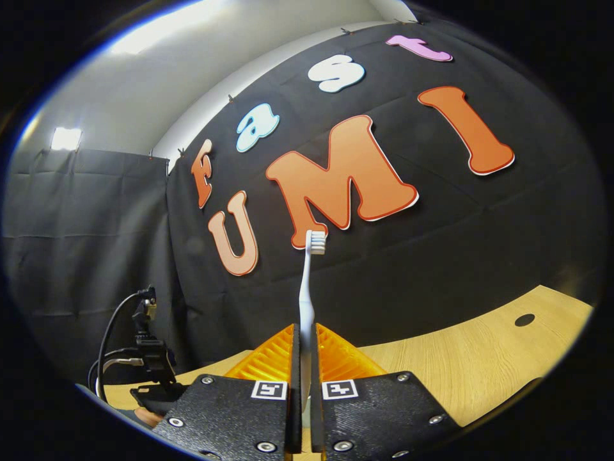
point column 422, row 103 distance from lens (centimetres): 34.7
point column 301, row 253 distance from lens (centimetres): 52.9
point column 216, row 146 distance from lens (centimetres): 76.0
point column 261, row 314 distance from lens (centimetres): 61.6
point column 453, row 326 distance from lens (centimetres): 36.1
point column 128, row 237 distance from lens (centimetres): 65.6
